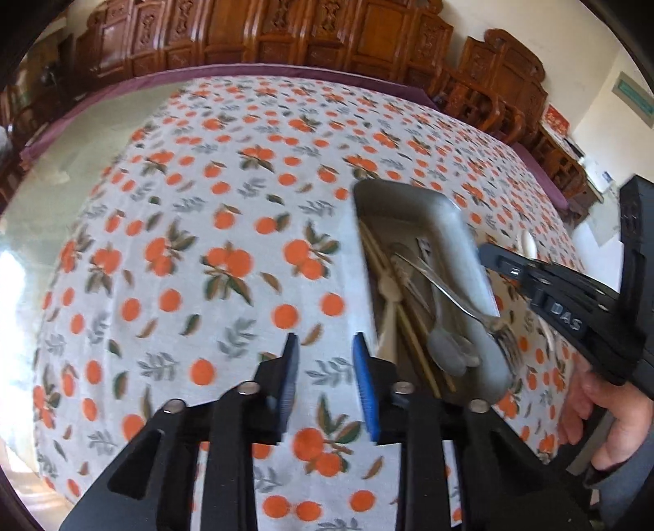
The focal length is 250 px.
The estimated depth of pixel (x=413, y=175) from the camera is 13 inches.
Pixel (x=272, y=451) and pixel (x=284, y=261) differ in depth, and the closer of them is pixel (x=272, y=451).
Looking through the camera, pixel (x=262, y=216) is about 10 inches away.
